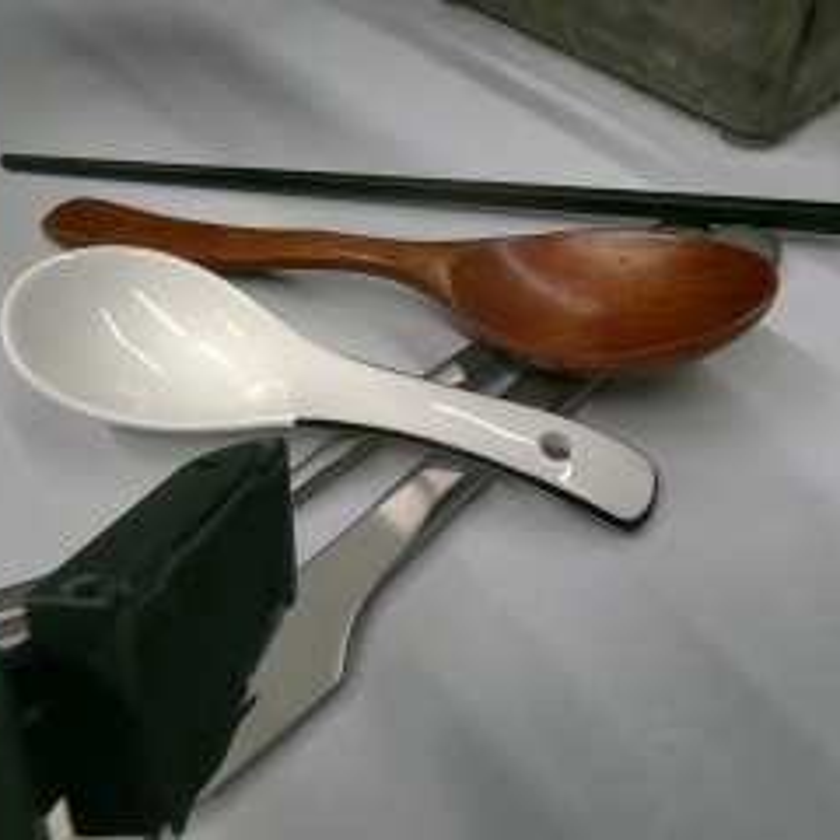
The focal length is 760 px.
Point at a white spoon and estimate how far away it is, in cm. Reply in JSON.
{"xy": [141, 341], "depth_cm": 15.8}
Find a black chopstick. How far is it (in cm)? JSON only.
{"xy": [813, 218], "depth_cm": 18.3}
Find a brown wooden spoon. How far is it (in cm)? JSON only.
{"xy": [600, 302], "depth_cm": 14.9}
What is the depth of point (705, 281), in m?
0.15
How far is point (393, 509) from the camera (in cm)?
14.1
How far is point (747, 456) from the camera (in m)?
0.15
